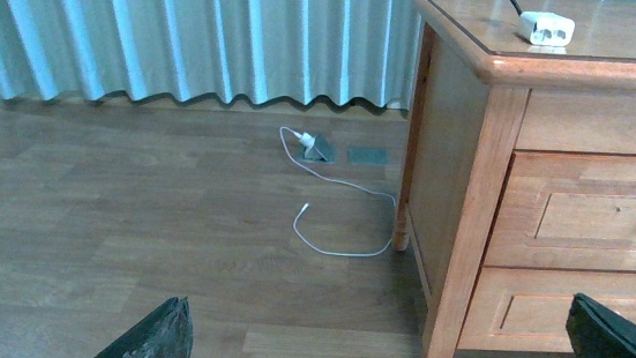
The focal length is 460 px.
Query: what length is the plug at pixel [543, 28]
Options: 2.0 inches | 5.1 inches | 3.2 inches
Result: 2.0 inches
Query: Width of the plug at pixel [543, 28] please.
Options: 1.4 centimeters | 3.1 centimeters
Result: 3.1 centimeters
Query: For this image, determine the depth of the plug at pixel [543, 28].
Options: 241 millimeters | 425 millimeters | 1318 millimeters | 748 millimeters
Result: 425 millimeters
